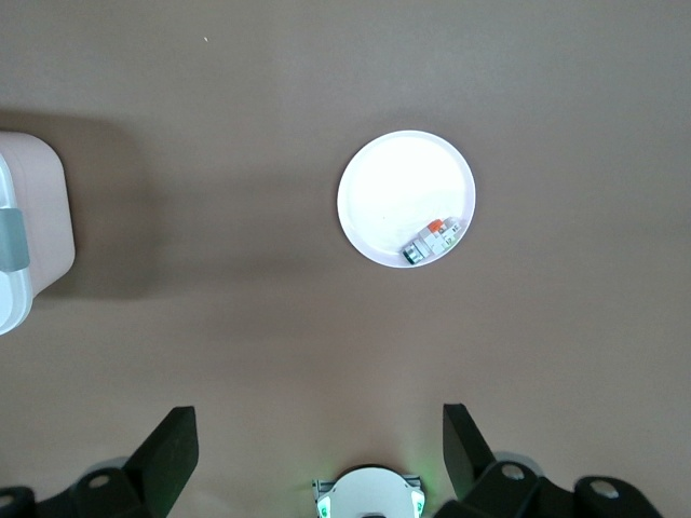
the spot at (58, 416) observed depth - 674mm
the white box at (27, 231) camera depth - 455mm
line length the pink plate at (407, 196) to the white box at (27, 231) - 453mm
distance from the spot at (472, 245) to the spot at (587, 272) - 182mm
